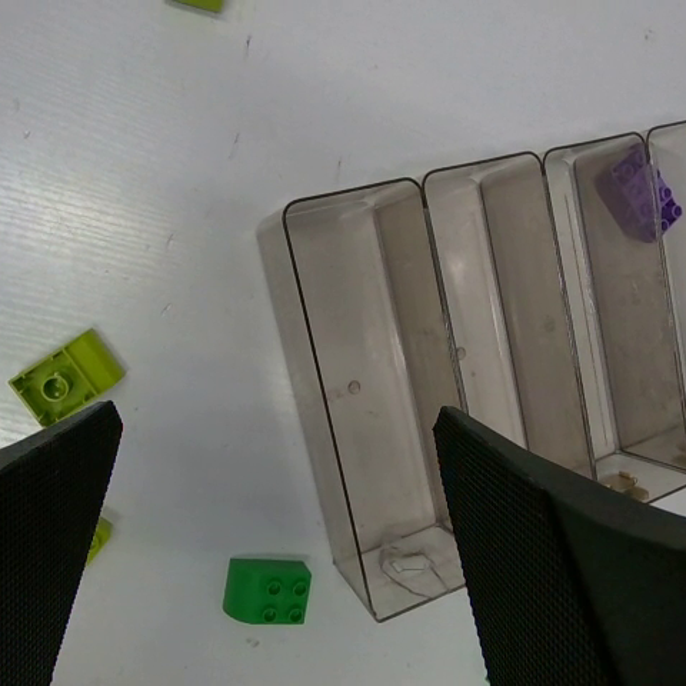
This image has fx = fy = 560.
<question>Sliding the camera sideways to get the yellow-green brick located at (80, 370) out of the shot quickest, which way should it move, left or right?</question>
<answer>right</answer>
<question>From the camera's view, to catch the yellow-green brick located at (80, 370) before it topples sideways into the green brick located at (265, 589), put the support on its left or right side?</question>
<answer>right</answer>
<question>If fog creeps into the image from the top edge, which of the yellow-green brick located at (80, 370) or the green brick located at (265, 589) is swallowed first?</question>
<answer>the yellow-green brick</answer>
